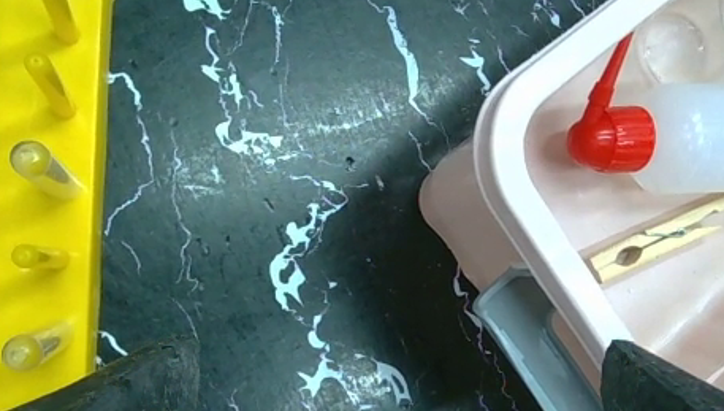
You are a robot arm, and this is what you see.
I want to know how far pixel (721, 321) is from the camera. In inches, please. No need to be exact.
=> 15 inches.
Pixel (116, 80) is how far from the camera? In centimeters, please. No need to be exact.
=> 32 centimeters.
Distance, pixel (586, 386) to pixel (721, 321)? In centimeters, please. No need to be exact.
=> 19 centimeters.
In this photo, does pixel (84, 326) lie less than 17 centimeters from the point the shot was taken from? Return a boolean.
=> False
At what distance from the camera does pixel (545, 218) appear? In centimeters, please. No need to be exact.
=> 21 centimeters.
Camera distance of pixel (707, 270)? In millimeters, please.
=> 395 millimeters.
